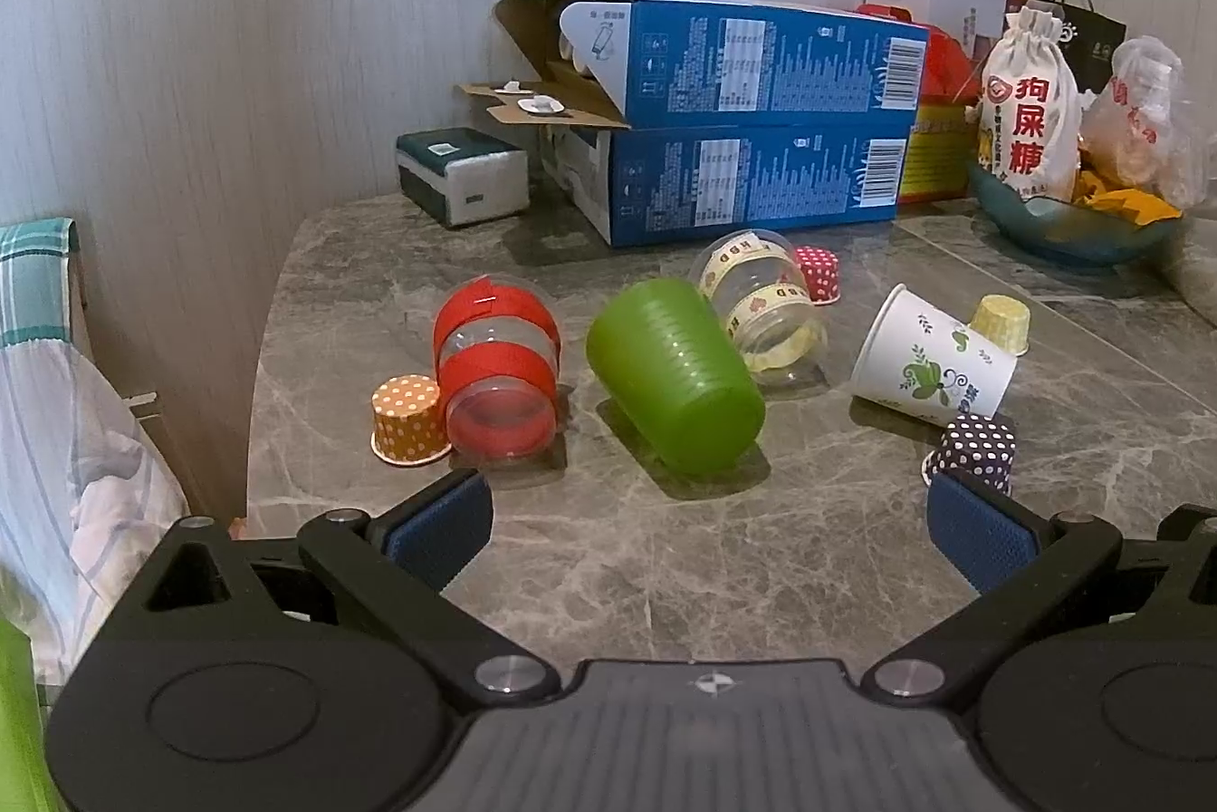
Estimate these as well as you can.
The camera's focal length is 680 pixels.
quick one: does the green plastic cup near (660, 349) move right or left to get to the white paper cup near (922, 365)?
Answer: Right
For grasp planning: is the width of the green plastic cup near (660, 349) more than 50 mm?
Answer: Yes
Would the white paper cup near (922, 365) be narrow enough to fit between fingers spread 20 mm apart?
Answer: No
